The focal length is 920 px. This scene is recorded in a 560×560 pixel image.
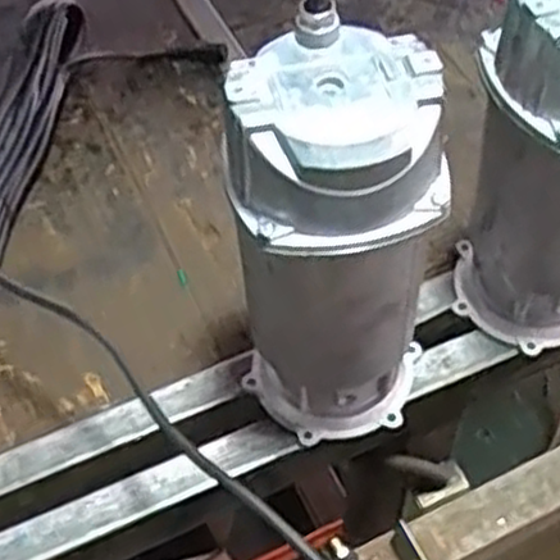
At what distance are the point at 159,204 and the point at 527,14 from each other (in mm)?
422

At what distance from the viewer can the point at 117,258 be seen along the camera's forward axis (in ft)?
2.734

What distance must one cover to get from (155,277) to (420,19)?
1.496 ft

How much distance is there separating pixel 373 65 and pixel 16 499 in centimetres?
41.7

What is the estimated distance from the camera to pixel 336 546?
640 mm

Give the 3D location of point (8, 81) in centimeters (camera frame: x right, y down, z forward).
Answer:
(-25.4, -18.6, 88.1)

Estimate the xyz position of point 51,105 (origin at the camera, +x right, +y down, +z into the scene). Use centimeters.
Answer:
(-22.3, -17.0, 91.7)

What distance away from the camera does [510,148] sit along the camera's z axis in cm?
62.4

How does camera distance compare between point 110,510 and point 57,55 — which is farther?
point 57,55

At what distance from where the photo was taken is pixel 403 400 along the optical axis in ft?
2.347

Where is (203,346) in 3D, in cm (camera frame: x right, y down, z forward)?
(-6.4, 5.6, 77.4)

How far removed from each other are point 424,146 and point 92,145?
0.510 m

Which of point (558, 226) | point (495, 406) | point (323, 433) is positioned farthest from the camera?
point (495, 406)

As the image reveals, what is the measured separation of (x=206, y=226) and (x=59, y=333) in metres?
0.164

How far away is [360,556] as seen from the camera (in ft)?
2.057

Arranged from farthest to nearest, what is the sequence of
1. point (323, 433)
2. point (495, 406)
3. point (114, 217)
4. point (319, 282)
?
point (495, 406) → point (114, 217) → point (323, 433) → point (319, 282)

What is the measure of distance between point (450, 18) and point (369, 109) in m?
0.580

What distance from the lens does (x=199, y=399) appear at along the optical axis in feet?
2.427

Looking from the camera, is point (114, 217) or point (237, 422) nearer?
point (237, 422)

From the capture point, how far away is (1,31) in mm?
1069

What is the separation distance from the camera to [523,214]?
64.6 cm

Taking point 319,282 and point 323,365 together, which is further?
point 323,365

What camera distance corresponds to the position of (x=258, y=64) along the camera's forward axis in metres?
0.523
